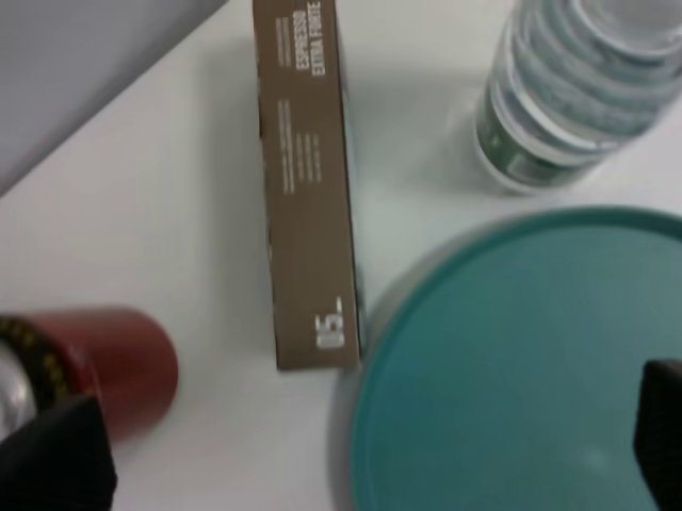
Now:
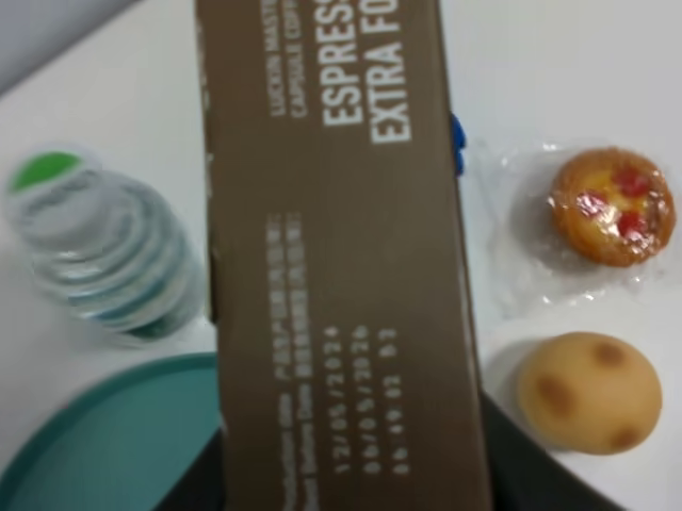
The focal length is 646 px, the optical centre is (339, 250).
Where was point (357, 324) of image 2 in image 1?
moved
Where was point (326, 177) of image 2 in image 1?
moved
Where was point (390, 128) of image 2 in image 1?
moved
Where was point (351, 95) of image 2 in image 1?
moved
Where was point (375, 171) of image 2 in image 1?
moved
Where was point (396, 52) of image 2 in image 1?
moved
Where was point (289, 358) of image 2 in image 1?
moved
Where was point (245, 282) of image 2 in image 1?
moved
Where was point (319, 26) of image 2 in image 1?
moved
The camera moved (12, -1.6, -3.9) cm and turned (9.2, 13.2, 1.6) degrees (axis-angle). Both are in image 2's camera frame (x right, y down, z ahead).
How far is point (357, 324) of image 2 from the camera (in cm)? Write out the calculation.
Match in image 1: it moved, so can't triangulate
Depth by eye ~ 7.8 cm
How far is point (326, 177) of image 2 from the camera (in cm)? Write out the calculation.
Match in image 1: it moved, so can't triangulate
Depth by eye ~ 8.0 cm
